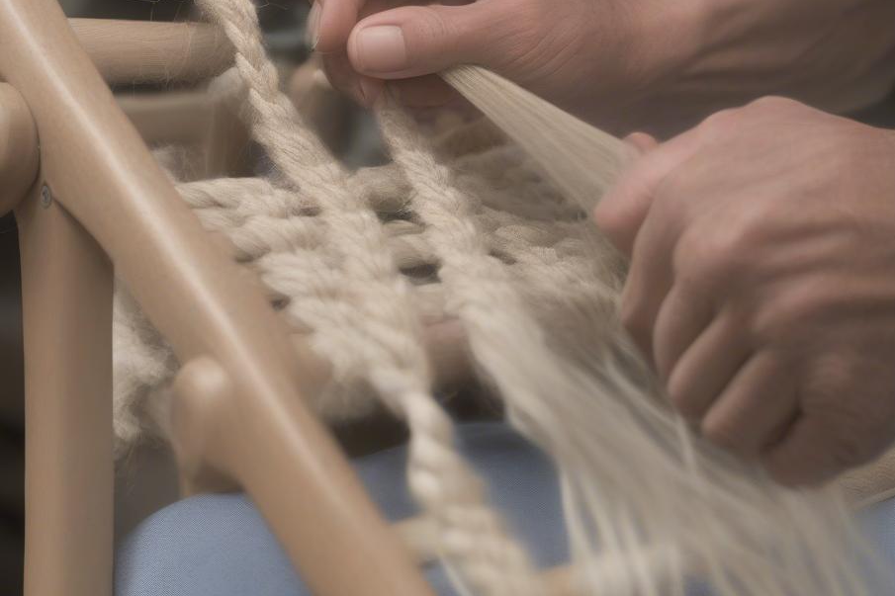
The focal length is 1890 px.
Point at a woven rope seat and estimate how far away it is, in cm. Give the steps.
Position in the image: (413, 248)
Edge pixels: (114, 341), (580, 212)
Size in the image = √((580 − 114)² + (341 − 212)²) = 484 px
Physical size ≈ 22.0 cm
Depth = focal length × physical size / size in the image = 1890 × 22.0 / 484 = 85.9 cm
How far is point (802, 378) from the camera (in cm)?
77.7
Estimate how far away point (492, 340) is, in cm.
78.6
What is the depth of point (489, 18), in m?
0.932
